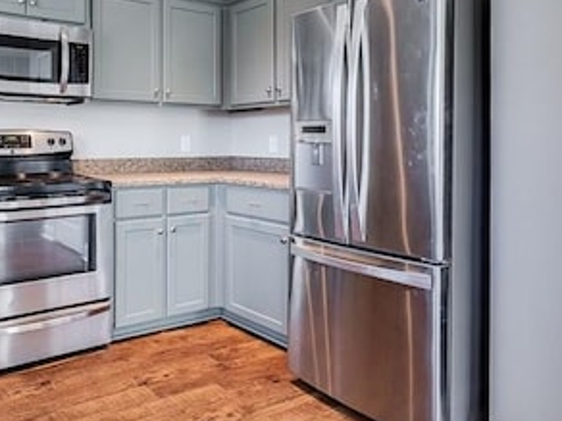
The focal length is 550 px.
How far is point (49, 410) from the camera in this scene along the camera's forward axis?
2342 millimetres

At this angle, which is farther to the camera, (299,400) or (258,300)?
(258,300)

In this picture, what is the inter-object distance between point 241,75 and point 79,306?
6.16 ft

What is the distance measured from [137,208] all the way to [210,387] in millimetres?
1063

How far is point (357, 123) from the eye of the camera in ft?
7.64

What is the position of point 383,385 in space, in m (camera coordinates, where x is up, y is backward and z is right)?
(-0.68, -2.40, 0.38)

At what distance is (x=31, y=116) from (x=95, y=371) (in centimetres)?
156

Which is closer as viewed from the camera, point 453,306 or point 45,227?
point 453,306

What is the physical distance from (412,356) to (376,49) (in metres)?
1.20

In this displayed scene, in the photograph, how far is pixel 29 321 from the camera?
2.68 m

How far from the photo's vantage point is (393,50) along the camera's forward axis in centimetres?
218

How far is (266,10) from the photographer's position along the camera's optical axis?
351cm

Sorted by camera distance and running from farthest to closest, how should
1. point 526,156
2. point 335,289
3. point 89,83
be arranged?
point 89,83 > point 335,289 > point 526,156

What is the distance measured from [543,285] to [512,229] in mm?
201

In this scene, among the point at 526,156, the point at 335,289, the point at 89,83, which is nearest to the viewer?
the point at 526,156

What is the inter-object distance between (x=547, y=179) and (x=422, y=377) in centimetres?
85

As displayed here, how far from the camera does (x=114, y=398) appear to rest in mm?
2501

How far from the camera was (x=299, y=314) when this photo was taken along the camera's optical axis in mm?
2714

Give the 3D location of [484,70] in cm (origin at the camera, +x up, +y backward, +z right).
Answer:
(56, -225, 76)

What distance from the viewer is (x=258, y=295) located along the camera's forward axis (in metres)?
3.31

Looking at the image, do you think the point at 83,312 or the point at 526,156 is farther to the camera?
the point at 83,312

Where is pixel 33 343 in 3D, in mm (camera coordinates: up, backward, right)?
(-682, -2704, -1273)

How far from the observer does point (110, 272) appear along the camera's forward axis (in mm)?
3024
